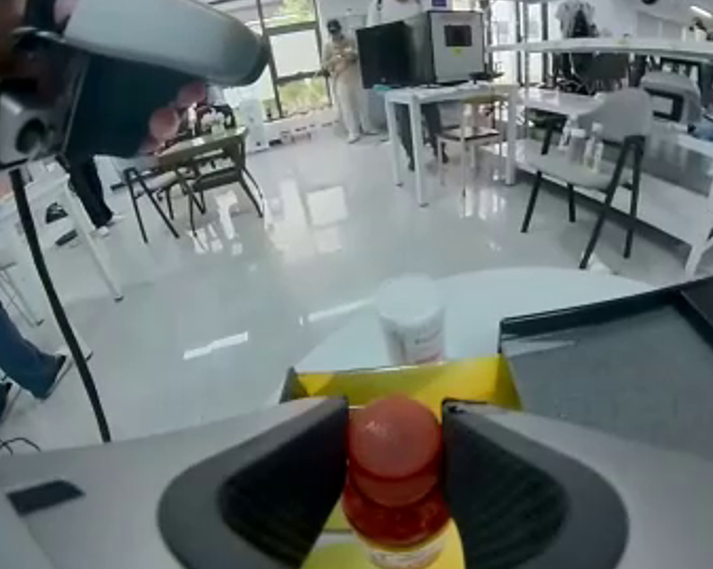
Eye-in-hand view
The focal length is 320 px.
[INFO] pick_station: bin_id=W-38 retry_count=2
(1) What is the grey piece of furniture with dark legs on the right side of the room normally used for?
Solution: It is a chair, normally used for sitting on.
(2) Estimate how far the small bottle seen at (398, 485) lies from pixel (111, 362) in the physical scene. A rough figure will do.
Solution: approximately 187 cm
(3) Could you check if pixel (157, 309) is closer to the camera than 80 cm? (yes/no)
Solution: no
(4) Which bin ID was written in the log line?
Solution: W-38
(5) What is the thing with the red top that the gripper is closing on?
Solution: A bottle
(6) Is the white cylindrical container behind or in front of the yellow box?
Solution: Behind
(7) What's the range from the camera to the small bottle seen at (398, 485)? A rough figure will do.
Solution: approximately 9 cm
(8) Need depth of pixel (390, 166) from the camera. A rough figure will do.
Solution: approximately 305 cm
